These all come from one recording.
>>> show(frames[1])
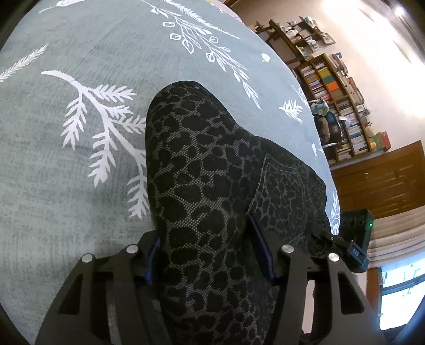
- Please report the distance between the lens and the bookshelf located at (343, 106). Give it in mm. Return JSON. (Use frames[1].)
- {"estimate_mm": 1506}
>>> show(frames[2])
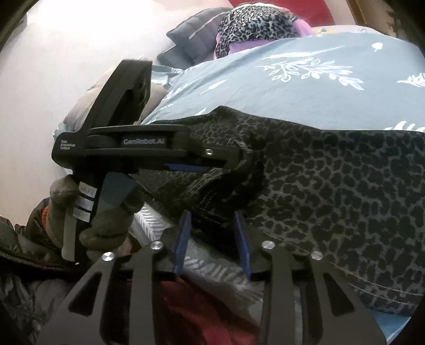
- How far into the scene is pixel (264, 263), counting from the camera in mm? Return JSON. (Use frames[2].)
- {"estimate_mm": 69}
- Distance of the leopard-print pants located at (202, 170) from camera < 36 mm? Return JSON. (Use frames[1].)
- {"estimate": false}
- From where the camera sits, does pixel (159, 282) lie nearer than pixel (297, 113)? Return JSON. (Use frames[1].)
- {"estimate": true}
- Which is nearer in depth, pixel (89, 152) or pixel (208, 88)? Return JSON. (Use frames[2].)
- {"estimate": "pixel (89, 152)"}
